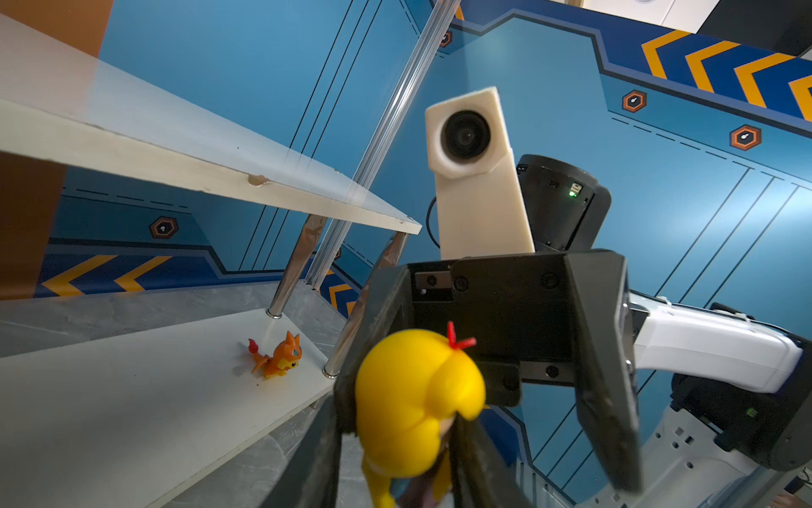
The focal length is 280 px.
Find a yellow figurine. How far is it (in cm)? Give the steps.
Location: (418, 382)
Endpoints: (356, 426), (484, 403)
Size in pixels = √((484 - 356)² + (426 - 403)²) = 130 px
True size ≈ 3.4 cm
Distance from the camera = focal length × true size / size in pixels = 280 × 3.4 / 130 = 7.3 cm
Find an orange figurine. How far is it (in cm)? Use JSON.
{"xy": [286, 358], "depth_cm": 40.1}
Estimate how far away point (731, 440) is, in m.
0.29
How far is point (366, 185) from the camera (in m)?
0.89
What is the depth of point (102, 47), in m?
0.36
